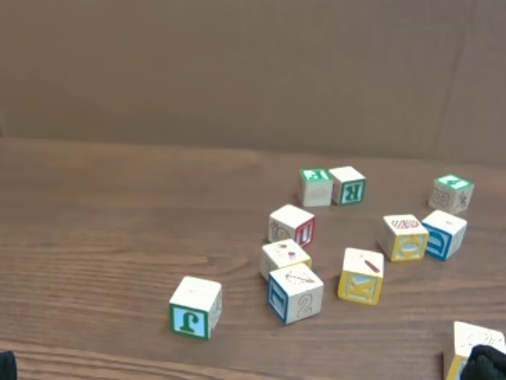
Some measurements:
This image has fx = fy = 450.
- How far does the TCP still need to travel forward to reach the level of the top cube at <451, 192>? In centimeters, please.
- That'd be 35.1 cm.
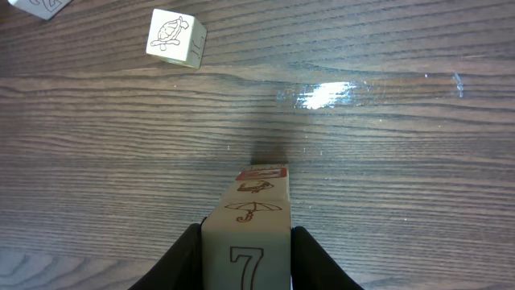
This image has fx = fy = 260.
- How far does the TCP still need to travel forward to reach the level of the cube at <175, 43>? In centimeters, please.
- That'd be 11.7 cm.
